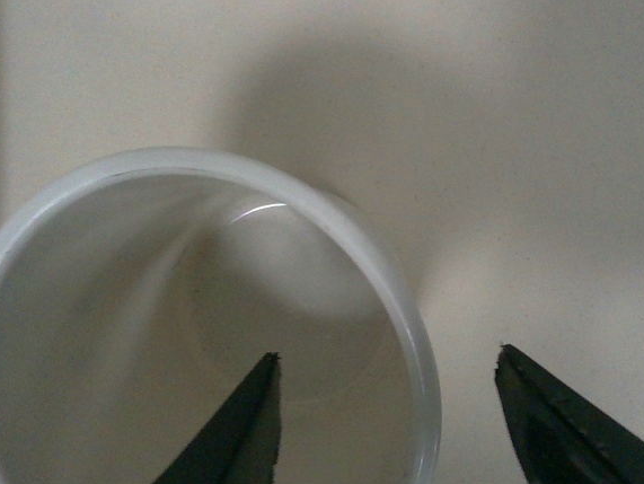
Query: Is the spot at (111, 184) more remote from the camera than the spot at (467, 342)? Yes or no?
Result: No
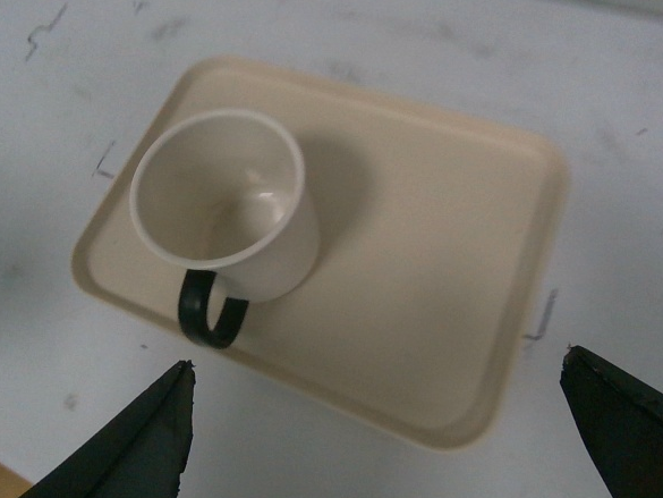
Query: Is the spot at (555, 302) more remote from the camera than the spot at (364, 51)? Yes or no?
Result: No
